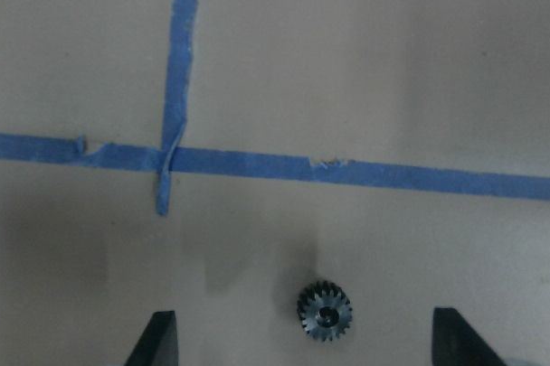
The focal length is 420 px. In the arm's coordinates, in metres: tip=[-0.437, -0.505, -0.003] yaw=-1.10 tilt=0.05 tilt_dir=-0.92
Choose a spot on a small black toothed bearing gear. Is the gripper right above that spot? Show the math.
Small black toothed bearing gear: pixel (325, 312)
Going straight down, the gripper lands at: (300, 314)
Error right in the picture ≈ 0.010 m
Error up in the picture ≈ -0.001 m
Picture right, in the arm's axes = (cos(yaw), sin(yaw)) = (cos(-1.10), sin(-1.10)) = (0.454, -0.891)
Picture up, in the arm's axes = (-sin(yaw), cos(yaw)) = (0.891, 0.454)
Move = error right * picture right + error up * picture up = 0.010 * (0.454, -0.891) + (-0.001) * (0.891, 0.454) = (0.004, -0.009) m
Goal = tip + move = (-0.437, -0.505) + (0.004, -0.009) = (-0.433, -0.514) m
Length of the move = sqrt(0.004^2 + (-0.009)^2) = 0.010 m
Lined up (within 0.02 m)? 0.010 < 0.02, so yes
